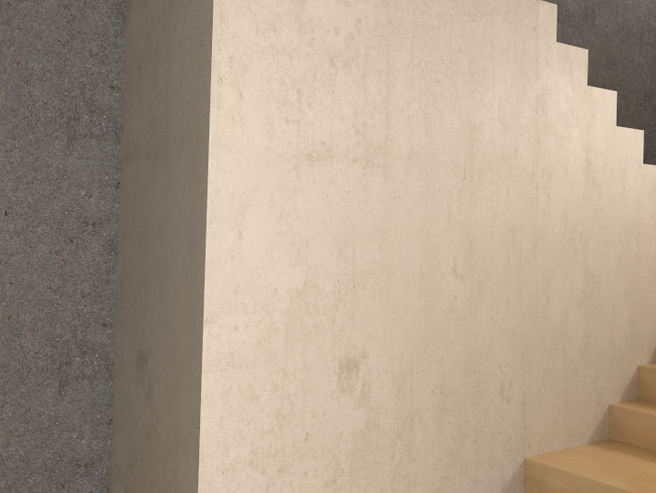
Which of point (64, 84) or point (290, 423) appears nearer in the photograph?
point (290, 423)

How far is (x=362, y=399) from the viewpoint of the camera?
3244 mm

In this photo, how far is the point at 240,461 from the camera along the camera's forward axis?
293 centimetres

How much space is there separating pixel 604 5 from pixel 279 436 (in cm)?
389

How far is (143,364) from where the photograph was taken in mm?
3218

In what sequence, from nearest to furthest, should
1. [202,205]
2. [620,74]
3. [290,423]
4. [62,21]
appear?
[202,205] < [290,423] < [62,21] < [620,74]

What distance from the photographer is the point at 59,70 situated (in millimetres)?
3276

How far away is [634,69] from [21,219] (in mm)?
4268

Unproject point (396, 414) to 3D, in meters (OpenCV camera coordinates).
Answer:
(0.28, 0.69, 3.35)

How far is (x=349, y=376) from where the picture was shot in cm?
320

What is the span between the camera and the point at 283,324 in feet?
9.87

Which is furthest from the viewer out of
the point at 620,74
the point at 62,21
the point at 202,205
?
the point at 620,74

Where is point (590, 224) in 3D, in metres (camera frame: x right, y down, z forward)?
(1.33, -0.11, 4.07)

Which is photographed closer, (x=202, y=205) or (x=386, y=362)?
(x=202, y=205)

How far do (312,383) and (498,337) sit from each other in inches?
40.6

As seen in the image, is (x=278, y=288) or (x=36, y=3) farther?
(x=36, y=3)

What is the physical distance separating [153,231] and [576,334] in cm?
216

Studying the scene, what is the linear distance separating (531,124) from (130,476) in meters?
2.35

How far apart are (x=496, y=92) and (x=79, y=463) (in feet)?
7.88

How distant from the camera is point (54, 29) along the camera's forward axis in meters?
3.26

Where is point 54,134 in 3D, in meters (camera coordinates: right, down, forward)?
(-1.11, -0.45, 3.28)

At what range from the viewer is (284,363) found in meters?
3.02

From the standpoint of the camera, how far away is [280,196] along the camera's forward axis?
2977mm
